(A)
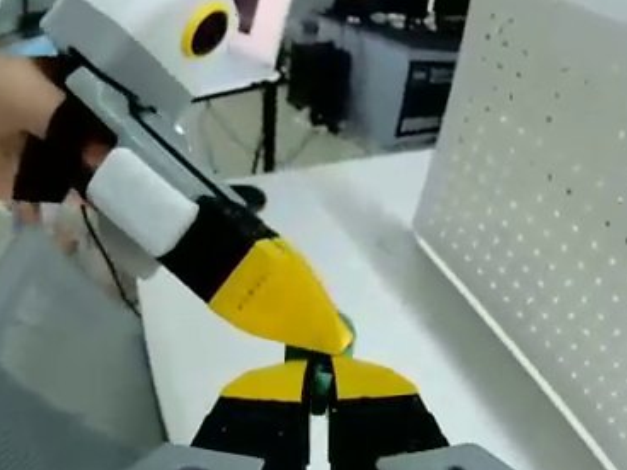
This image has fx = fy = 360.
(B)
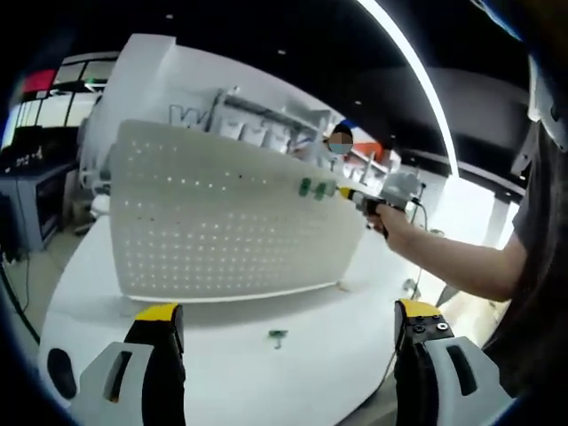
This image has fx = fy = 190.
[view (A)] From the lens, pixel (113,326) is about 329 mm away.
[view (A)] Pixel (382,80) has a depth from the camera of 2245 mm.
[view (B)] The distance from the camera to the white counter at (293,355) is 322 mm.
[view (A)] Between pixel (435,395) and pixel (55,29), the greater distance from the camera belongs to pixel (435,395).
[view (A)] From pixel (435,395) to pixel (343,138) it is 2411 mm.
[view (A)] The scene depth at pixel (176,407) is 306 mm.
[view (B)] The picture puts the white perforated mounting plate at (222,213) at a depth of 348 mm.
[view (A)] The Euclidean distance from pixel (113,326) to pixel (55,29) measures 309 mm.
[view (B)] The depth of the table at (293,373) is 276 mm.
